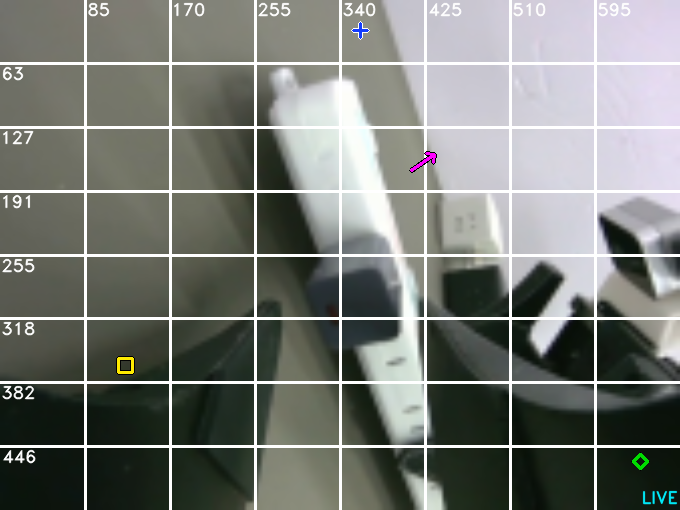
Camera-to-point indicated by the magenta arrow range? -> 54 cm
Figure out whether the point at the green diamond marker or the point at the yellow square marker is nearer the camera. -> The point at the green diamond marker
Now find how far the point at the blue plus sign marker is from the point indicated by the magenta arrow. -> 23 cm
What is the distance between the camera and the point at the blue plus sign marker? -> 34 cm
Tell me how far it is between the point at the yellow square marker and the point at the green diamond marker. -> 12 cm
